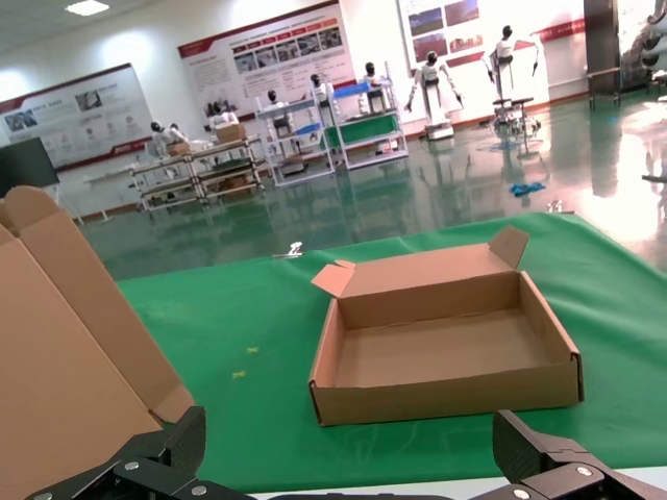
> Depth of pixel (528, 25) from the viewer, in centimetres? Number only.
523
> Find the depth of pixel (496, 46). Give it in centimetres. Number only.
520
> What's the depth of pixel (491, 110) in this frame, in centimetres? Number only.
557
> Which of pixel (5, 106) and pixel (634, 429) is at the greater distance from the camera?
pixel (5, 106)
> Camera distance of pixel (313, 156), in centimetres? Number only.
537
> How far is it from pixel (491, 110) over to pixel (5, 106), in centimetres? Number only.
638
> how far is pixel (121, 28) from pixel (313, 156) in real life
Give it in centimetres. Number only.
288
> Report the depth value at pixel (121, 28). Give it in centimetres. Number only.
508
